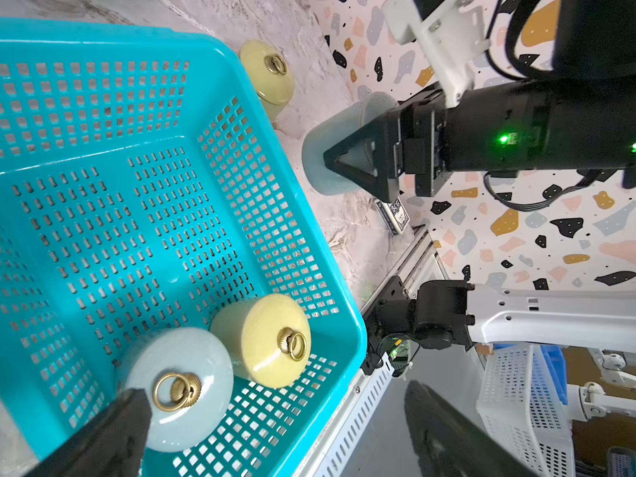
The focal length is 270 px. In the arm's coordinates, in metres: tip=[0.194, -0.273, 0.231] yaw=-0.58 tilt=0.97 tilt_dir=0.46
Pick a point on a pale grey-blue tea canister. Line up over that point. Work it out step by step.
Pale grey-blue tea canister: at (185, 388)
Going straight down, the gripper lands at: (176, 371)
Gap right in the picture: about 0.007 m
Gap up in the picture: about -0.010 m
Picture right, in the arm's axes = (cos(yaw), sin(yaw)) = (cos(-0.58), sin(-0.58)) = (0.836, -0.548)
Picture up, in the arm's axes = (-sin(yaw), cos(yaw)) = (0.548, 0.836)
Move = gap right * picture right + gap up * picture up = 0.007 * (0.836, -0.548) + (-0.010) * (0.548, 0.836) = (0.000, -0.012) m
New position = tip + move = (0.194, -0.273) + (0.000, -0.012) = (0.194, -0.285) m
Distance to move = sqrt(0.000^2 + (-0.012)^2) = 0.012 m
Already lined up (within 0.02 m)? 0.012 < 0.02, so yes
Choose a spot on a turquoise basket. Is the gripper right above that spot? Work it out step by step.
Turquoise basket: at (66, 29)
Going straight down, the gripper lands at: (176, 371)
Gap right in the picture: about -0.102 m
Gap up in the picture: about 0.206 m
Picture right, in the arm's axes = (cos(yaw), sin(yaw)) = (cos(-0.58), sin(-0.58)) = (0.836, -0.548)
Picture up, in the arm's axes = (-sin(yaw), cos(yaw)) = (0.548, 0.836)
Move = gap right * picture right + gap up * picture up = -0.102 * (0.836, -0.548) + 0.206 * (0.548, 0.836) = (0.028, 0.228) m
New position = tip + move = (0.194, -0.273) + (0.028, 0.228) = (0.222, -0.045) m
Distance to move = sqrt(0.028^2 + 0.228^2) = 0.230 m
Lined up (within 0.02 m)? 0.230 >= 0.02, so no
